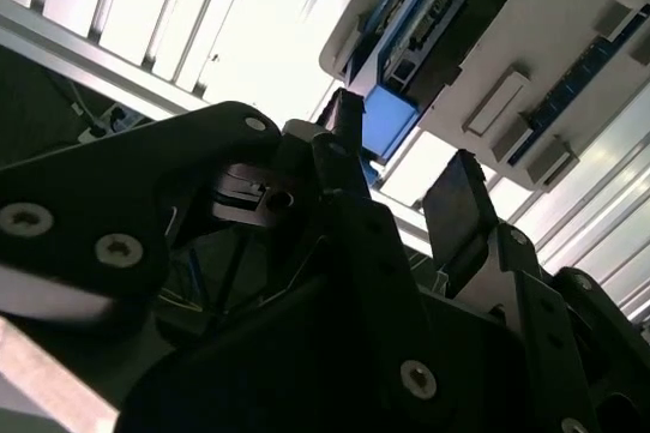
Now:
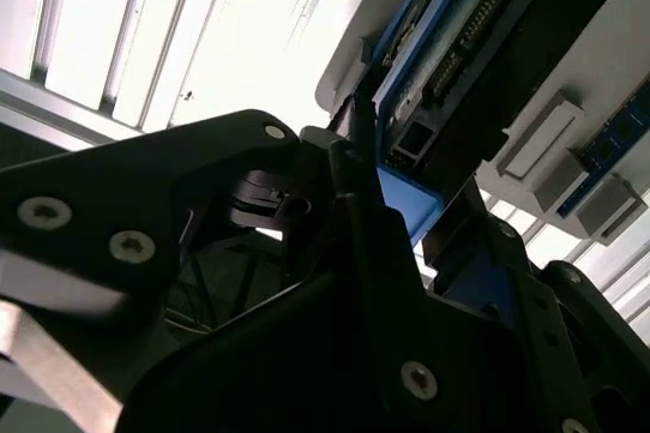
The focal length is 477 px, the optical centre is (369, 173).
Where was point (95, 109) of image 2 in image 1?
[138, 65]
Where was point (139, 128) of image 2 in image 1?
[173, 83]
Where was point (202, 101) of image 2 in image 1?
[225, 63]
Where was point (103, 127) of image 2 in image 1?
[144, 81]
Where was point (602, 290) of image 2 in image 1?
[549, 239]
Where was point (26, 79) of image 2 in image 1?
[84, 37]
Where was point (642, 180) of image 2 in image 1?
[578, 142]
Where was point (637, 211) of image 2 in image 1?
[571, 164]
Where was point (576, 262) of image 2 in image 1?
[527, 213]
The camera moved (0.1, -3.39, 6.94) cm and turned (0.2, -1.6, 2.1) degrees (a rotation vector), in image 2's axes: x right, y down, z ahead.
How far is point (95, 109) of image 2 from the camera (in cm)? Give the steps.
Same point in image 1: (138, 65)
Lens distortion: small
Corrected for the turn = (138, 65) rotated by (-0.2, 1.6, -2.1) degrees = (151, 76)
Parallax in x = 151 − 95 = 56 px
Pixels from centre = 151 − 369 = -218 px
Depth = (focal length × move right − pixels from centre × move ahead) ÷ parallax = (477 × 0.1 − (-218) × 6.94) ÷ 56 = (47.7 − (-1512.92)) ÷ 56 = 1560.62 ÷ 56 = 27.9 cm
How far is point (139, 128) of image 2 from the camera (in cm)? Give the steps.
Same point in image 1: (173, 83)
Lens distortion: small
Corrected for the turn = (173, 83) rotated by (-0.2, 1.6, -2.1) degrees = (185, 93)
Parallax in x = 185 − 139 = 46 px
Pixels from centre = 185 − 369 = -184 px
Depth = (focal length × move right − pixels from centre × move ahead) ÷ parallax = (477 × 0.1 − (-184) × 6.94) ÷ 46 = (47.7 − (-1276.96)) ÷ 46 = 1324.66 ÷ 46 = 28.8 cm
